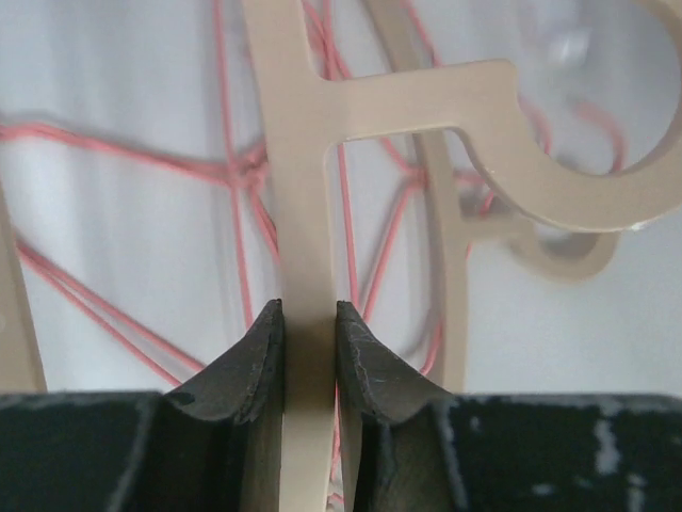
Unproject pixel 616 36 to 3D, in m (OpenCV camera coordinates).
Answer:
(0.204, -0.163, 0.349)

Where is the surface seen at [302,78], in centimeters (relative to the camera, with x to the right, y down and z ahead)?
(-1.1, -4.9, 12.5)

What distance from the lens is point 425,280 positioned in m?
0.311

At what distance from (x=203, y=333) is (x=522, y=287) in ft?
0.716

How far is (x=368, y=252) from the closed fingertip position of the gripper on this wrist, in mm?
162

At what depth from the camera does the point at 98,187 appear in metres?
0.283

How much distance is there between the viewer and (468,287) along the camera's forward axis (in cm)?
31.7

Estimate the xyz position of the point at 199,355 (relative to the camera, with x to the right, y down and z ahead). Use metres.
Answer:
(-0.090, 0.063, 0.285)

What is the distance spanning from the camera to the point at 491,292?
31.9 cm

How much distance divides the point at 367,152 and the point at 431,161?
0.043 m

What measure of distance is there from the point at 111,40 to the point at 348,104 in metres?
0.246

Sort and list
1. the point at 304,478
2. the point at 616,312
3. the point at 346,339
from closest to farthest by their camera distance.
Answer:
the point at 346,339 → the point at 304,478 → the point at 616,312

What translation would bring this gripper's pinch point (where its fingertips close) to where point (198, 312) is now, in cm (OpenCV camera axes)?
(-8.1, 1.7, 13.8)

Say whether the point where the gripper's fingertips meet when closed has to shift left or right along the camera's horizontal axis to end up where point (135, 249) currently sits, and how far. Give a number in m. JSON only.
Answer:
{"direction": "left", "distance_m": 0.121}

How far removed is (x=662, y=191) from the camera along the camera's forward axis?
0.425 feet

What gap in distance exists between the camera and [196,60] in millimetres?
298

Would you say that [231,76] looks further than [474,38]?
No

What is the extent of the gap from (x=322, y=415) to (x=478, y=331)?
0.205 meters

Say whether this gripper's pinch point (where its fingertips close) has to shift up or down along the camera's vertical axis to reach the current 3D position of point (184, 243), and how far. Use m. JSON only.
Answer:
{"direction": "up", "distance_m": 0.026}

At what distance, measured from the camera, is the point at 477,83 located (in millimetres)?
125

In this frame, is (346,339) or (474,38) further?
(474,38)

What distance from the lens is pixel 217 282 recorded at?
29.0 cm

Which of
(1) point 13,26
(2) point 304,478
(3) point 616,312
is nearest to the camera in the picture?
(2) point 304,478

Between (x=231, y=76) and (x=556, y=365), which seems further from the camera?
(x=556, y=365)

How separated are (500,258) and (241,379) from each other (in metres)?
0.271

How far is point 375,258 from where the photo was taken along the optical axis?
30.8 cm

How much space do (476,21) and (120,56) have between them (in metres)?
0.247
